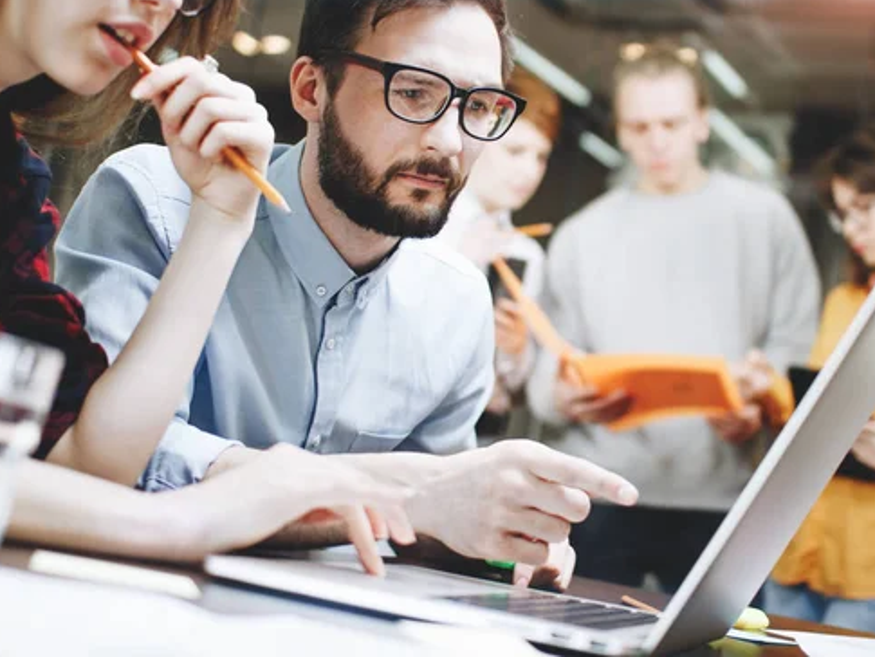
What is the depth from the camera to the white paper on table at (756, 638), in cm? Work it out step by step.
Edges: (724, 637), (795, 641)
Actual size parallel to the image plane ~ 6.2 cm
Apparent size = sqrt((795 - 724)**2 + (641 - 637)**2) = 71 px
Focal length ~ 1240 px
Distance = focal length * actual size / apparent size = 1240 * 6.2 / 71 = 108.3 cm
